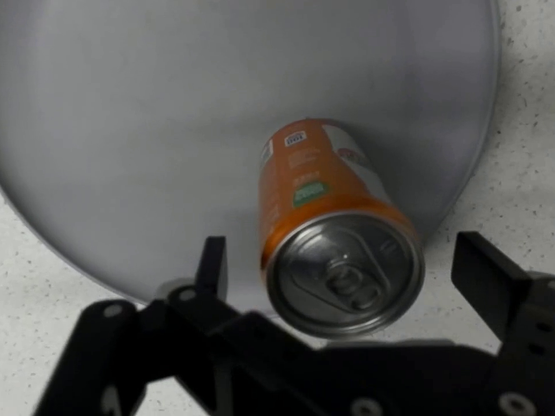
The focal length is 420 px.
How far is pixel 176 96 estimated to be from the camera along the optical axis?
0.218 metres

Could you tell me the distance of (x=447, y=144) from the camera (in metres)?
0.228

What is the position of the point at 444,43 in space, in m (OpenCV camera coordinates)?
(0.081, -0.081, 0.208)

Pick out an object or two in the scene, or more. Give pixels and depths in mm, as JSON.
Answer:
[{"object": "orange can", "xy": [300, 178], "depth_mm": 159}]

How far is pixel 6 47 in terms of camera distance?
203mm

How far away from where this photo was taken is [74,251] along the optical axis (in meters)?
0.249

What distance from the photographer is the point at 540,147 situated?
23.8 cm

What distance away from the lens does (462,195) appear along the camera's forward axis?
0.821 ft

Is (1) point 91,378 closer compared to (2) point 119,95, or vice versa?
(1) point 91,378

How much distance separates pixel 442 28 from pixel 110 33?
16.2 cm

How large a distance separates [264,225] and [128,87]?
0.383 feet

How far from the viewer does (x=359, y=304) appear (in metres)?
0.151

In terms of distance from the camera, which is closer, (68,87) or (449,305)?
(68,87)

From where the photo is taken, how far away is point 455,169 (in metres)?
0.232

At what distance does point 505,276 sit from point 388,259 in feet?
0.112

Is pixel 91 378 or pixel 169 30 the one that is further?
pixel 169 30

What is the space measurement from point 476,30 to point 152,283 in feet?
0.741

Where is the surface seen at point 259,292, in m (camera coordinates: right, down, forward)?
(-0.011, 0.054, 0.269)
